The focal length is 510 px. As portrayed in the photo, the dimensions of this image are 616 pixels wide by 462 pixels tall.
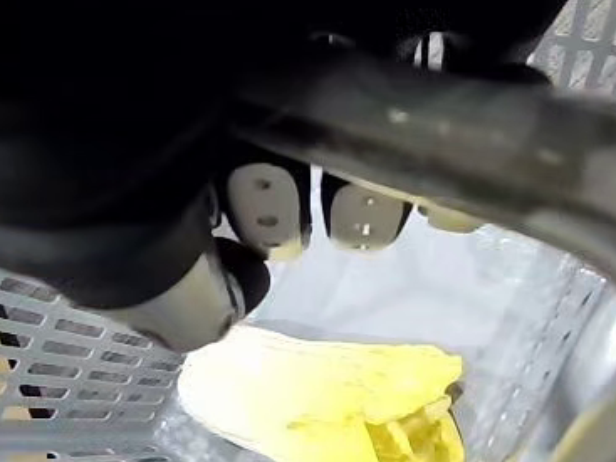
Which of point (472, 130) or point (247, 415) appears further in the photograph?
point (247, 415)

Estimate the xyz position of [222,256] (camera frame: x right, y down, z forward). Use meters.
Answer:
(-0.017, 0.005, 0.101)

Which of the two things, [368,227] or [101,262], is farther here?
[368,227]

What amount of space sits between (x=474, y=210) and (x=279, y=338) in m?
0.276

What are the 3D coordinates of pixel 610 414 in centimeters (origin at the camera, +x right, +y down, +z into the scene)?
(5.4, 3.3, 9.2)

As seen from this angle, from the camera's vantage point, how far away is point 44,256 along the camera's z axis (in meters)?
0.071

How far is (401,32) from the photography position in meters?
0.077

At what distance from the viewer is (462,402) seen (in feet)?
0.959

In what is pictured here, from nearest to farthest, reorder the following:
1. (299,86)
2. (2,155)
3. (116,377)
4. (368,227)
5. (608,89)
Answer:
1. (2,155)
2. (299,86)
3. (368,227)
4. (608,89)
5. (116,377)

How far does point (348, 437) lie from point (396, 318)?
0.081 metres

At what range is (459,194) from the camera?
60mm

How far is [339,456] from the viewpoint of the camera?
282 mm

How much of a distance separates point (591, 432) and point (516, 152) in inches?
2.94

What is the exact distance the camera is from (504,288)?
11.86 inches

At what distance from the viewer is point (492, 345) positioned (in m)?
0.295

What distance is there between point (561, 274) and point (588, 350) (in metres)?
0.179

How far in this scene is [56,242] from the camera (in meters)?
0.068

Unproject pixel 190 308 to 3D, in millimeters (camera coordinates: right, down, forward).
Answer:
(-23, 15, 95)

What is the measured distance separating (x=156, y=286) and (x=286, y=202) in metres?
0.029

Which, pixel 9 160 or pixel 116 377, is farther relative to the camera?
pixel 116 377

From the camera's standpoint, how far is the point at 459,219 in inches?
3.80

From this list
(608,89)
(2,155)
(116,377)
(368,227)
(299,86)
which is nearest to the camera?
(2,155)

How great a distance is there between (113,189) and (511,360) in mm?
277
